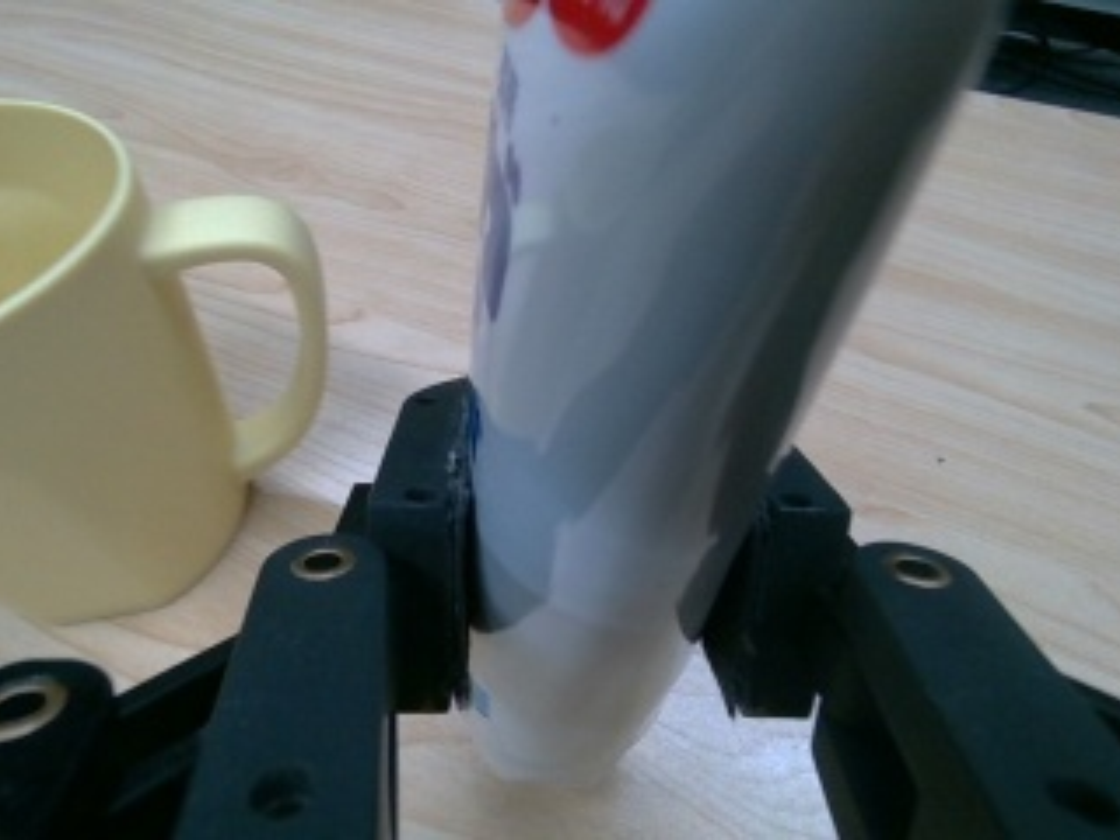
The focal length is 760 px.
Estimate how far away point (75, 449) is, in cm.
14.5
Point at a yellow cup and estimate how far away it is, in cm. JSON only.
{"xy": [5, 428], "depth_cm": 13.2}
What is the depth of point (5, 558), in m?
0.160
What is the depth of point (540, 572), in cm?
7.3
